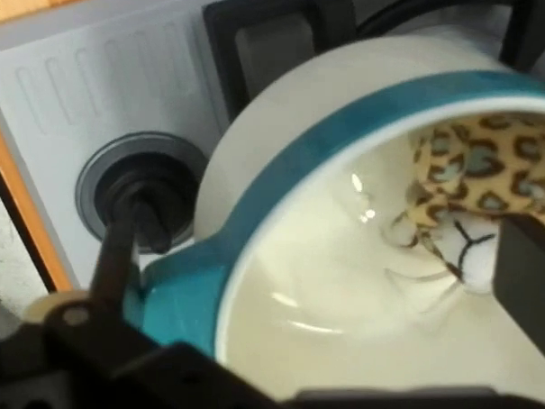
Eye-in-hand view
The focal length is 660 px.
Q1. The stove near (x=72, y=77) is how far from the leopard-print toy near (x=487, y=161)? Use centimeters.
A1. 12 cm.

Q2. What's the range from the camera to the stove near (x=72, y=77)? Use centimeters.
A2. 20 cm.

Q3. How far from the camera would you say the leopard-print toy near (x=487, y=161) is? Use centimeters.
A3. 19 cm.

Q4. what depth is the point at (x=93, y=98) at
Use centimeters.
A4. 20 cm.

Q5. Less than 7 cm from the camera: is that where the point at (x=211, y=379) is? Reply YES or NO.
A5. NO.

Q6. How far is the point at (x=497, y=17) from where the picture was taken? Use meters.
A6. 0.21 m.

